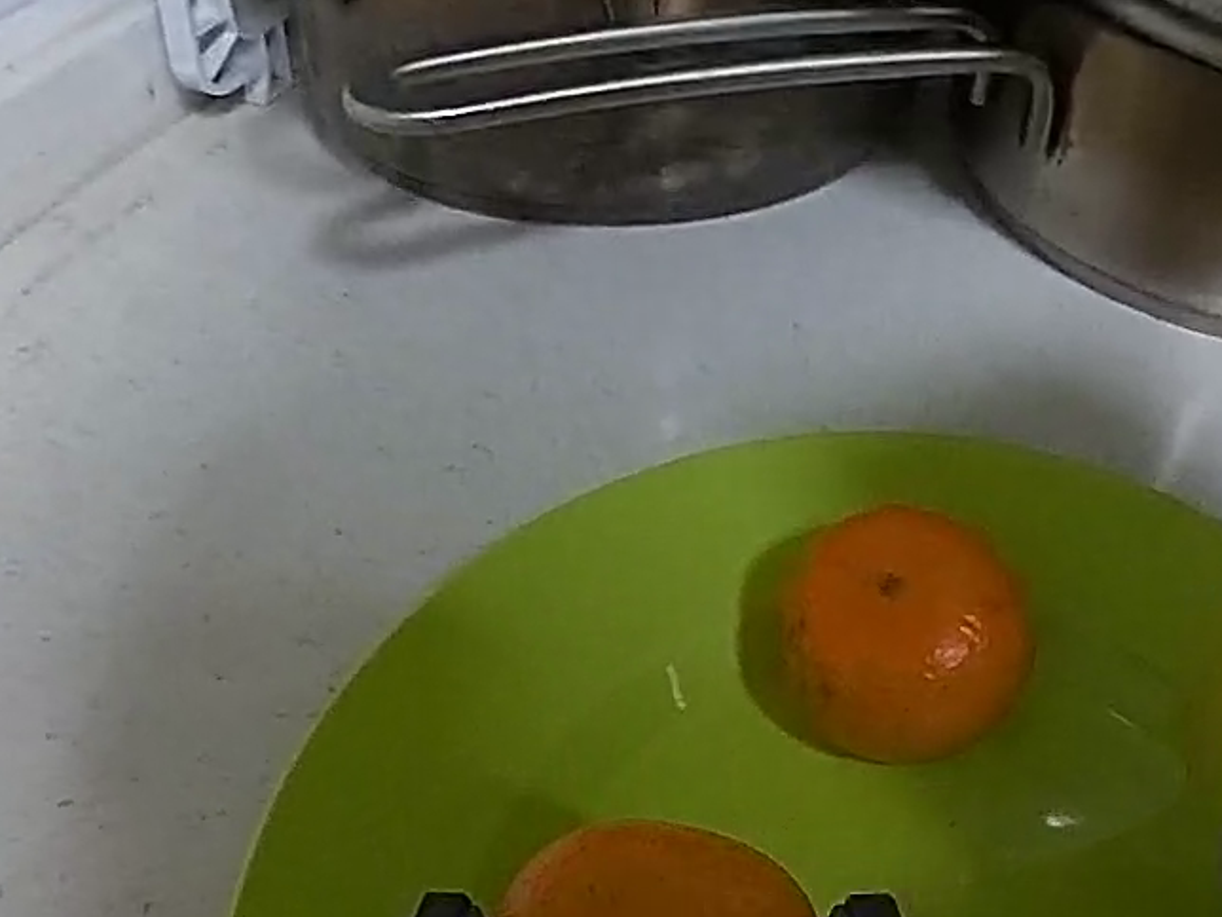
Any idea how wide the smaller orange fruit seen at (x=906, y=612) is, in centimeters? Tell me briefly.
Answer:
About 4.0 cm across.
